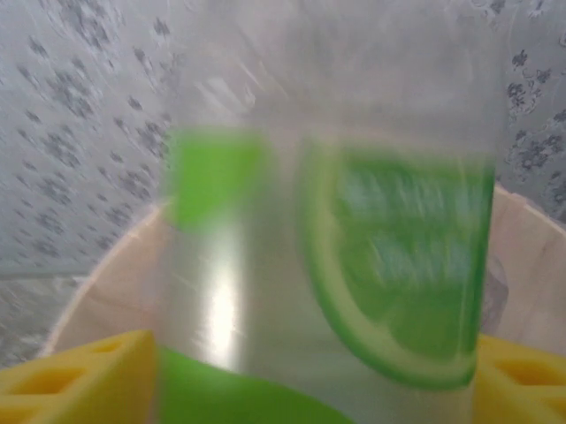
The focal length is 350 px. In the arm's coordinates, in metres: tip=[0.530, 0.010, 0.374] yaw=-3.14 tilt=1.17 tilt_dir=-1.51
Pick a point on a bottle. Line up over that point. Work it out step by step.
Bottle: at (355, 287)
Spot straight below the gripper: (288, 342)
Gap right in the picture ≈ 0.018 m
Gap up in the picture ≈ -0.003 m
Picture right, in the arm's axes = (cos(yaw), sin(yaw)) = (cos(-3.14), sin(-3.14)) = (-1.000, -0.002)
Picture up, in the arm's axes = (-sin(yaw), cos(yaw)) = (0.002, -1.000)
Move = gap right × picture right + gap up × picture up = 0.018 × (-1.000, -0.002) + (-0.003) × (0.002, -1.000) = (-0.018, 0.003) m
New position = tip + move = (0.530, 0.010) + (-0.018, 0.003) = (0.512, 0.013) m
Distance to move = √((-0.018)² + 0.003²) = 0.018 m
Lined up to begin with (within 0.02 m)? 0.018 < 0.02, so yes
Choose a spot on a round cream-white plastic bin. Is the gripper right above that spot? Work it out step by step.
Round cream-white plastic bin: at (115, 302)
Spot straight below the gripper: (288, 342)
Gap right in the picture ≈ -0.110 m
Gap up in the picture ≈ 0.057 m
Picture right, in the arm's axes = (cos(yaw), sin(yaw)) = (cos(-3.14), sin(-3.14)) = (-1.000, -0.002)
Picture up, in the arm's axes = (-sin(yaw), cos(yaw)) = (0.002, -1.000)
Move = gap right × picture right + gap up × picture up = -0.110 × (-1.000, -0.002) + 0.057 × (0.002, -1.000) = (0.110, -0.057) m
New position = tip + move = (0.530, 0.010) + (0.110, -0.057) = (0.640, -0.047) m
Distance to move = √(0.110² + (-0.057)²) = 0.124 m
Lined up (within 0.02 m)? 0.124 ≥ 0.02, so no
